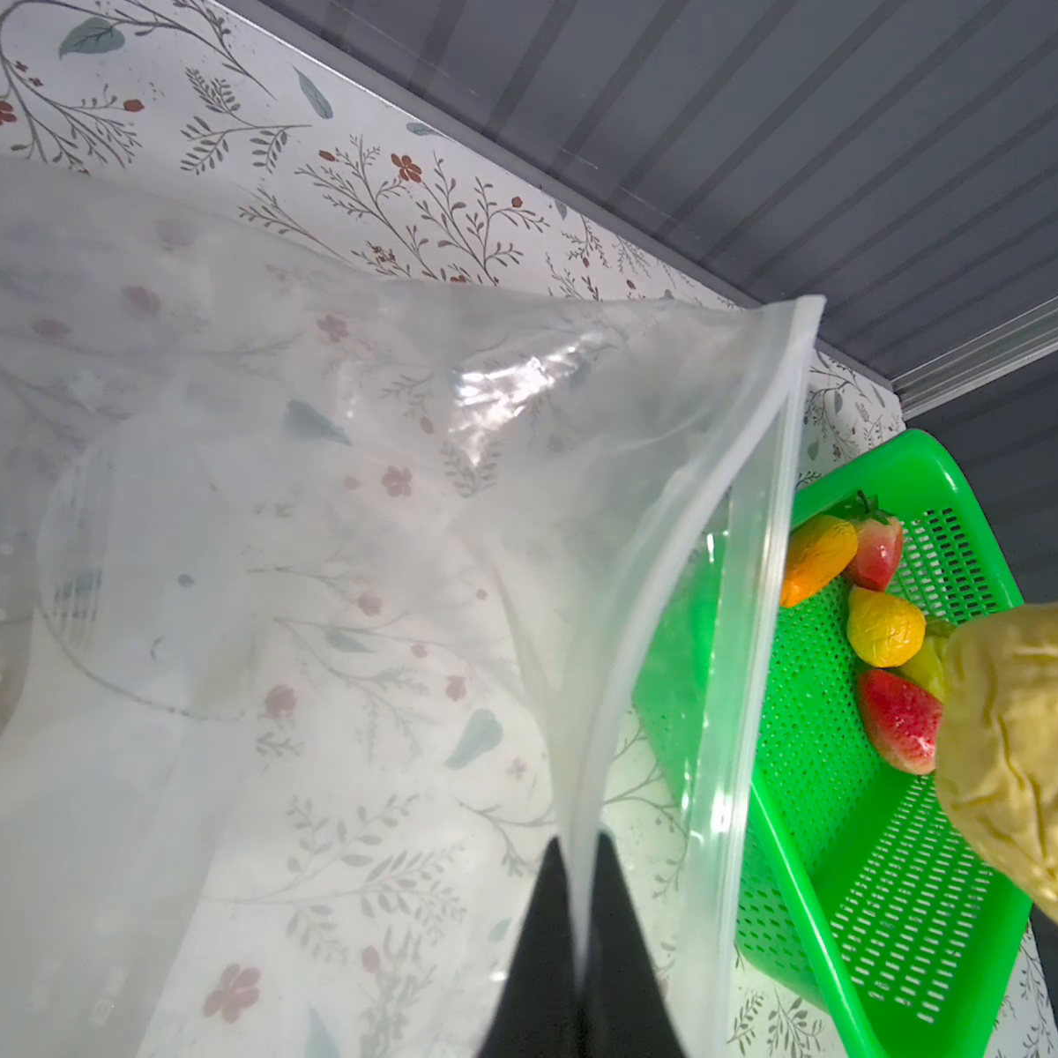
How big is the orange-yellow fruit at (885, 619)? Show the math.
True size ≈ 5.2 cm
Edge pixels: (874, 665), (892, 595)
Size in the image = √((892 - 874)² + (665 - 595)²) = 72 px
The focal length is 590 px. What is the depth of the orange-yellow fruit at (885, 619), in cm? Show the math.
Distance = focal length · true size / size in the image = 590 · 5.2 / 72 = 42.6 cm
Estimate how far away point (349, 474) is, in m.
0.287
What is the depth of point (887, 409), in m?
0.681
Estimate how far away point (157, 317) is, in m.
0.257
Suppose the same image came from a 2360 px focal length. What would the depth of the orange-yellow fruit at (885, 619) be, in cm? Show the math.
Distance = focal length · true size / size in the image = 2360 · 5.2 / 72 = 170.4 cm
